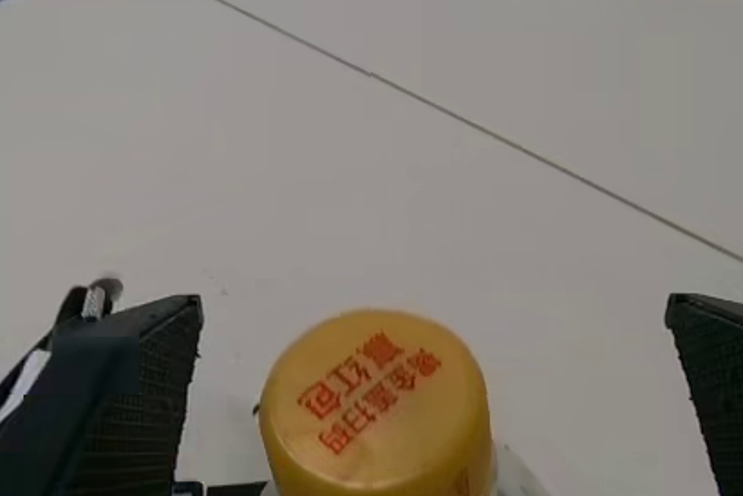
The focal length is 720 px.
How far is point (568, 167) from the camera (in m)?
0.341
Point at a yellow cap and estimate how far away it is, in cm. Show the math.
Location: (373, 417)
Opposite edges: (268, 456), (488, 424)
Span in the image = √((488 − 268)² + (456 − 424)²) = 222 px
True span ≈ 2.7 cm
Distance = focal length × true span ÷ span in the image = 720 × 2.7 ÷ 222 = 8.8 cm
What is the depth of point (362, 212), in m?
0.338
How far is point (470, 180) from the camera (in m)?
0.345
